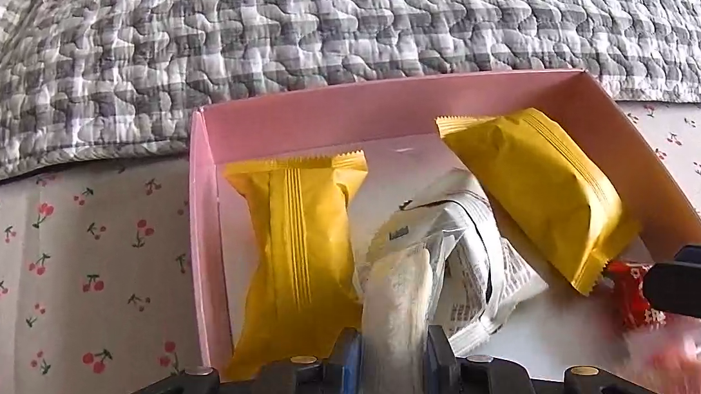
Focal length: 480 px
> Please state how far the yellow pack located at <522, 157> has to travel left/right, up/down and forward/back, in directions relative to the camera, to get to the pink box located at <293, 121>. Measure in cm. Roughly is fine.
12 centimeters to the left, 2 centimeters up, 3 centimeters forward
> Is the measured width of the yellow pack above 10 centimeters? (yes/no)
no
